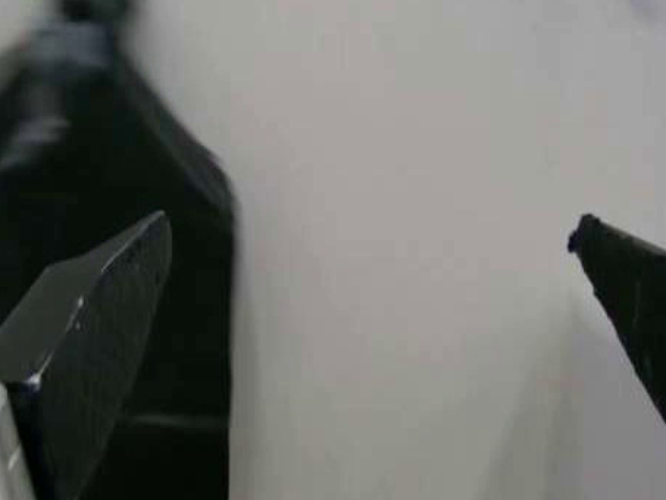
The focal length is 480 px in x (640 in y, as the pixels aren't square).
Question: How far does pixel (x=52, y=103) lie from the point of view of this shot (mm)? No need to be exact.
Answer: 417 mm

Question: How much more distant from the viewpoint is pixel (x=285, y=487) than pixel (x=216, y=181) (mm)? No need to be exact.
Answer: 81 mm

Question: I'd like the distance from the camera to pixel (x=538, y=237). Report lengths in mm. No need to be exact.
Answer: 498 mm

